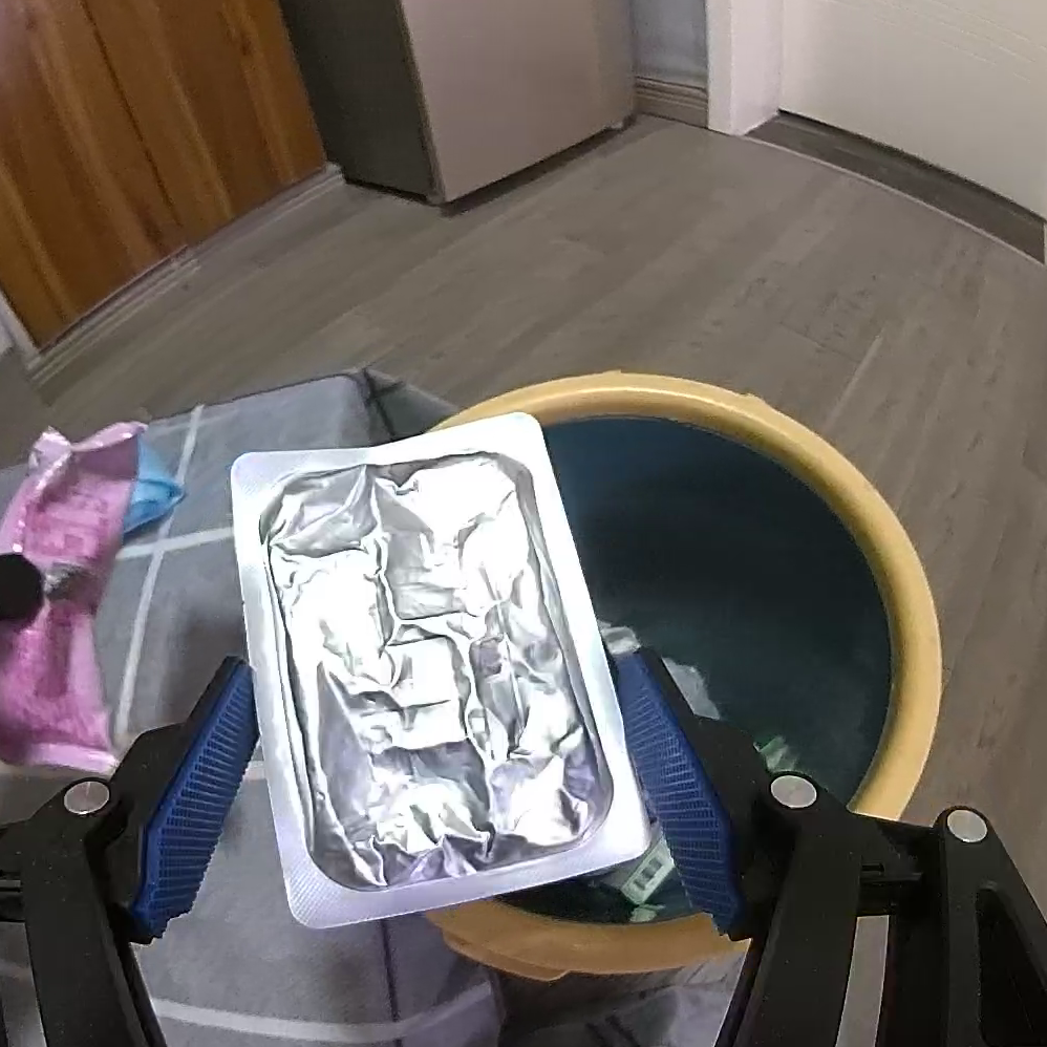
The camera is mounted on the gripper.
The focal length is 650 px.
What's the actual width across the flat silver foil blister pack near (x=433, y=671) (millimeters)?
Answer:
It measures about 64 millimeters.
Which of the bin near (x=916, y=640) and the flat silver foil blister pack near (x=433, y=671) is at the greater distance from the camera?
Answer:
The bin is the farther one.
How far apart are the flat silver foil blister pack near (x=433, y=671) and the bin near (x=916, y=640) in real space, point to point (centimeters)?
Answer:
It comes to 19.8 centimeters.
